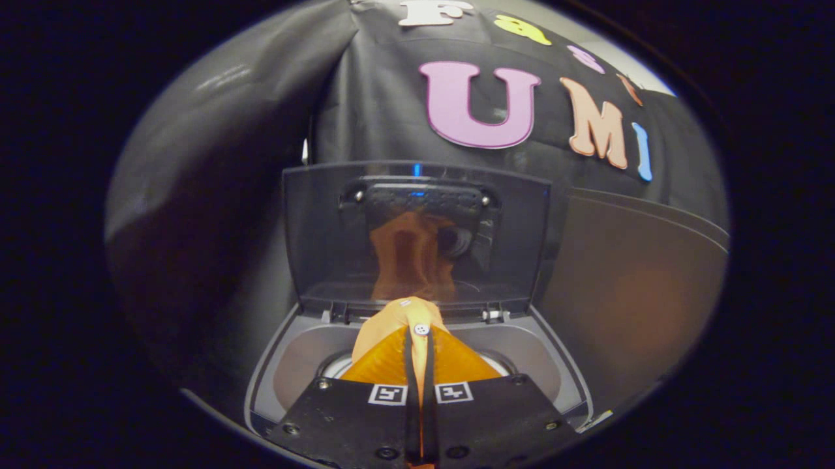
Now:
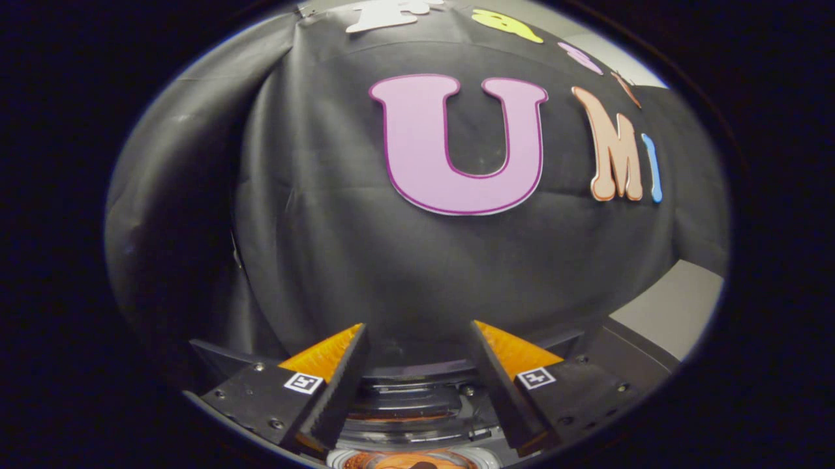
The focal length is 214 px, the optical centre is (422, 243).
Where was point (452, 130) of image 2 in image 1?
[472, 96]
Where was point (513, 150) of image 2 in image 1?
[512, 112]
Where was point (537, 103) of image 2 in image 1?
[532, 85]
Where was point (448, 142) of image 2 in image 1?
[469, 104]
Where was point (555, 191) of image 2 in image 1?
[543, 142]
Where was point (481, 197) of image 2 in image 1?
[489, 137]
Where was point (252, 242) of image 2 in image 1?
[327, 144]
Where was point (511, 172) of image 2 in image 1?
[510, 125]
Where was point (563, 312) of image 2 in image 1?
[556, 245]
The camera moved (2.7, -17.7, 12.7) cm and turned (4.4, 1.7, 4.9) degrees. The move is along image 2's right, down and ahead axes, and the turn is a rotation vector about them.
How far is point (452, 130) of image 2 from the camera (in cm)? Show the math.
Match in image 1: (472, 96)
Lens distortion: too large to triangulate
Depth by eye ~ 29.2 cm
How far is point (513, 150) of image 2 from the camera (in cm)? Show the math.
Match in image 1: (512, 112)
Lens distortion: too large to triangulate
Depth by eye ~ 29.7 cm
